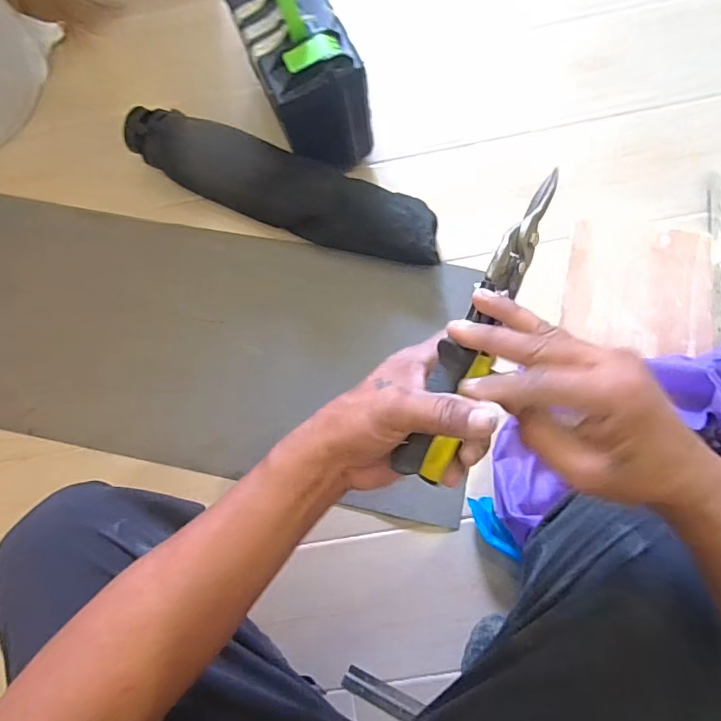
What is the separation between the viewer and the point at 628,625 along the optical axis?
33.9 centimetres

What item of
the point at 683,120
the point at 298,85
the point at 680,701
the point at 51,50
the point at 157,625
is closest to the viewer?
the point at 157,625

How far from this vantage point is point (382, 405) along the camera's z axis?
29.8cm

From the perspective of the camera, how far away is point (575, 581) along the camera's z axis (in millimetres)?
381

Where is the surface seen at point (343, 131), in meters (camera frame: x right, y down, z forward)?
(-0.026, -0.340, 0.704)

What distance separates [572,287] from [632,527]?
0.459m

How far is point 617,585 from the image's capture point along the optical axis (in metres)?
0.354

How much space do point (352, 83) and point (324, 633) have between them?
2.525ft

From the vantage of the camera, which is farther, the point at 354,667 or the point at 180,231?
the point at 180,231

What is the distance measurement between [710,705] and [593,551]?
0.371 feet

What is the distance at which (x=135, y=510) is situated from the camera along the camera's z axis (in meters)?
0.417

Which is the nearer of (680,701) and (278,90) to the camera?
(680,701)

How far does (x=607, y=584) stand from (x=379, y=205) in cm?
54.2

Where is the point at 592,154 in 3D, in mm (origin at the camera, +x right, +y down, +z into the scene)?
(384, -341, 785)

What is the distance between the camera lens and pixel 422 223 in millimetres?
707

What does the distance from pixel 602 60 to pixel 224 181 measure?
722mm

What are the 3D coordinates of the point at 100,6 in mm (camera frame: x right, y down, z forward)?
(-495, -675, 904)

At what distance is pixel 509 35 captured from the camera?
3.036 ft

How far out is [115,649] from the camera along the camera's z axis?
27.5cm

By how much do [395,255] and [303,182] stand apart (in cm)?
18.1

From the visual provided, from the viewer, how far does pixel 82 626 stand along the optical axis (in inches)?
11.19

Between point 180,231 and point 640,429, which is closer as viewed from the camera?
point 640,429

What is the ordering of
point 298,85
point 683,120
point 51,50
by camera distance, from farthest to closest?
point 51,50 → point 683,120 → point 298,85
